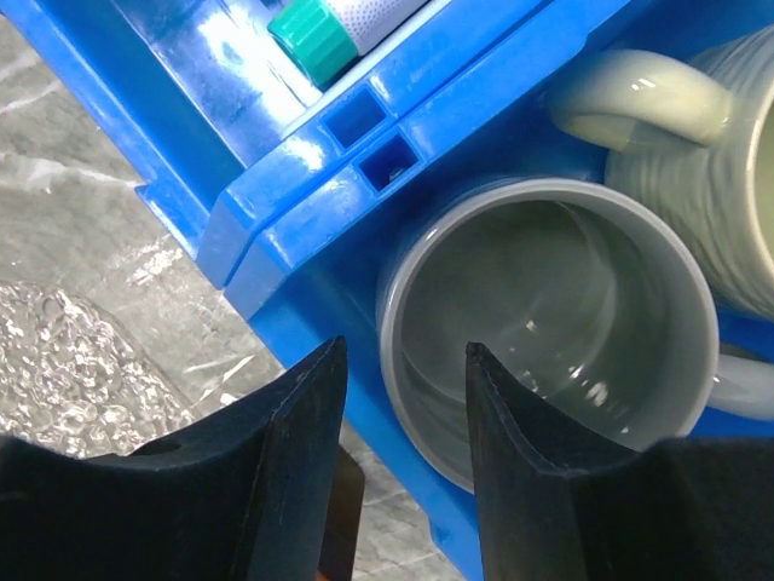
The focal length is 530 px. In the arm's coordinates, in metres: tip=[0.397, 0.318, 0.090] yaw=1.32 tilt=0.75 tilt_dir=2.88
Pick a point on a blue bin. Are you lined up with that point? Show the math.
Blue bin: pixel (290, 170)
Going straight down, the gripper lands at: (402, 354)
Offset right in the image: about -0.022 m
Offset up in the image: about 0.048 m
Image right, in the arm's axes = (cos(yaw), sin(yaw)) = (cos(1.32), sin(1.32)) = (0.248, 0.969)
Image up, in the arm's axes = (-sin(yaw), cos(yaw)) = (-0.969, 0.248)
Move = offset right * image right + offset up * image up = -0.022 * (0.248, 0.969) + 0.048 * (-0.969, 0.248) = (-0.052, -0.009) m
Target = tip + move = (0.397, 0.318) + (-0.052, -0.009) = (0.345, 0.309) m
Length of the move = sqrt((-0.052)^2 + (-0.009)^2) = 0.053 m
Lined up (within 0.02 m)? 0.053 >= 0.02, so no
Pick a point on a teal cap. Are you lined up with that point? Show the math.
Teal cap: pixel (308, 30)
Going straight down, the gripper lands at: (402, 354)
Offset right in the image: about -0.032 m
Offset up in the image: about 0.102 m
Image right, in the arm's axes = (cos(yaw), sin(yaw)) = (cos(1.32), sin(1.32)) = (0.248, 0.969)
Image up, in the arm's axes = (-sin(yaw), cos(yaw)) = (-0.969, 0.248)
Move = offset right * image right + offset up * image up = -0.032 * (0.248, 0.969) + 0.102 * (-0.969, 0.248) = (-0.107, -0.006) m
Target = tip + move = (0.397, 0.318) + (-0.107, -0.006) = (0.290, 0.312) m
Length of the move = sqrt((-0.107)^2 + (-0.006)^2) = 0.107 m
Lined up (within 0.02 m)? 0.107 >= 0.02, so no
